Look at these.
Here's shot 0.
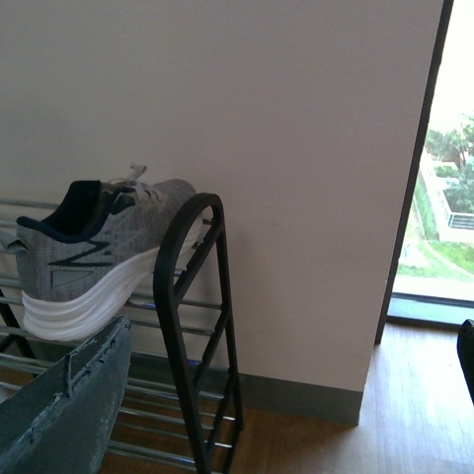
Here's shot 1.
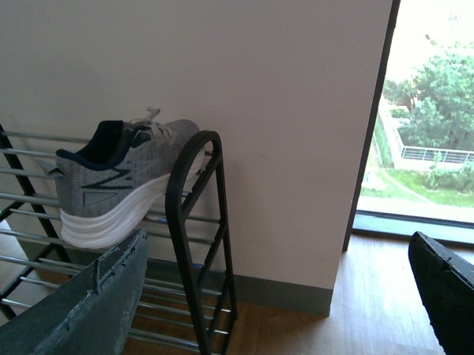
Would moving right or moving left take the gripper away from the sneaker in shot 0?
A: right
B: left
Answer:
A
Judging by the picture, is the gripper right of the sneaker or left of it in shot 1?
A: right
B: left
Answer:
A
